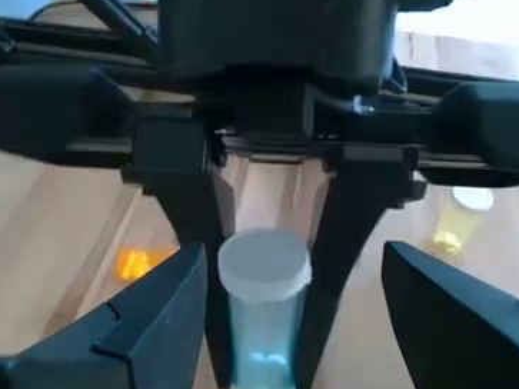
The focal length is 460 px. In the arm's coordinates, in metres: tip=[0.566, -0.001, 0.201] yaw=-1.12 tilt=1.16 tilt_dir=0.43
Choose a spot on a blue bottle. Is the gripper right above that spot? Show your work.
Blue bottle: pixel (263, 309)
Going straight down, the gripper lands at: (285, 352)
Offset right in the image ≈ -0.008 m
Offset up in the image ≈ 0.005 m
Image right, in the arm's axes = (cos(yaw), sin(yaw)) = (cos(-1.12), sin(-1.12)) = (0.436, -0.900)
Image up, in the arm's axes = (-sin(yaw), cos(yaw)) = (0.900, 0.436)
Move = offset right · image right + offset up · image up = -0.008 · (0.436, -0.900) + 0.005 · (0.900, 0.436) = (0.001, 0.009) m
Goal = tip + move = (0.566, -0.001) + (0.001, 0.009) = (0.567, 0.008) m
Distance to move = √(0.001² + 0.009²) = 0.009 m
Lined up (within 0.02 m)? 0.009 < 0.02, so yes
